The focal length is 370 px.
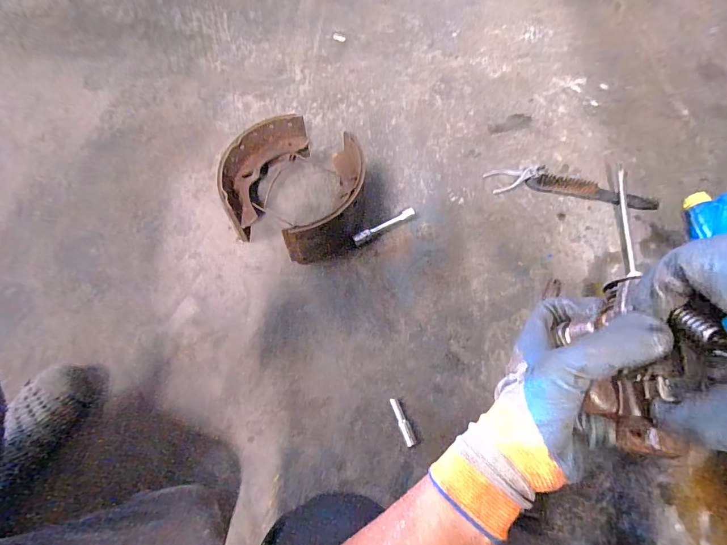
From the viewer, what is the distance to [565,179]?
2.761ft

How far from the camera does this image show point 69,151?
2.897 feet

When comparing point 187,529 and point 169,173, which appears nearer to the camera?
point 187,529

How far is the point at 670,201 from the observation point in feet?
2.72

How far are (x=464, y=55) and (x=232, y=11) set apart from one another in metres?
0.70

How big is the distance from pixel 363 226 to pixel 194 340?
1.298ft

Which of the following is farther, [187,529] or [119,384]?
[119,384]

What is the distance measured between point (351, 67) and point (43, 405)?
102.6cm

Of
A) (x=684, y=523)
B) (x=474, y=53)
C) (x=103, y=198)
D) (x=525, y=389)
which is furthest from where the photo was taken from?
(x=474, y=53)

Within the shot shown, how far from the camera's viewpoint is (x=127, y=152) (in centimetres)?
89.2

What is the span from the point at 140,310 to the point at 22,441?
0.26 m

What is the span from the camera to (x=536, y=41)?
1.10 meters

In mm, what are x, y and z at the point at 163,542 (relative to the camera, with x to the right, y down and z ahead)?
(-243, 328, 455)

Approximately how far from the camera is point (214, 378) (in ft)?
2.21

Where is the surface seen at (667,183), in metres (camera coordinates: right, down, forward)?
(0.696, -0.204, 0.856)

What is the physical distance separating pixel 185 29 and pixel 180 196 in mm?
601

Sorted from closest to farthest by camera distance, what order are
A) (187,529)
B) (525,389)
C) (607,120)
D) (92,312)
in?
(525,389) < (187,529) < (92,312) < (607,120)

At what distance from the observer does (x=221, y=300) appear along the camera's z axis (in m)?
0.73

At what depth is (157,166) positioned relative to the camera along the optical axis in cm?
87.3

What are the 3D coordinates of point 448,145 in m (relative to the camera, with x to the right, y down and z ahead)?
(0.208, -0.312, 0.917)

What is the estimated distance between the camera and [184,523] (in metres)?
0.48

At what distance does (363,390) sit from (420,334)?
0.15 m

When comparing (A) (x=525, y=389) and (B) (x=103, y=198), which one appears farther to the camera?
(B) (x=103, y=198)
